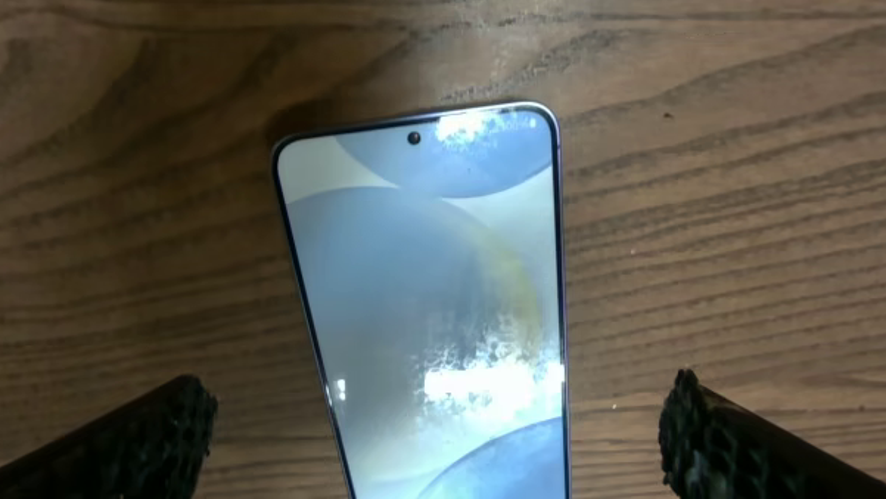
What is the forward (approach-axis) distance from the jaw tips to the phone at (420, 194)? Approx. 5.0 centimetres
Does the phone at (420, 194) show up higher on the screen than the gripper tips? Yes
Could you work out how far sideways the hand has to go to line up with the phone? Left: 0.5 centimetres
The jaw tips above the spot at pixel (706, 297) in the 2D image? No
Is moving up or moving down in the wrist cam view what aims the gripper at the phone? Up
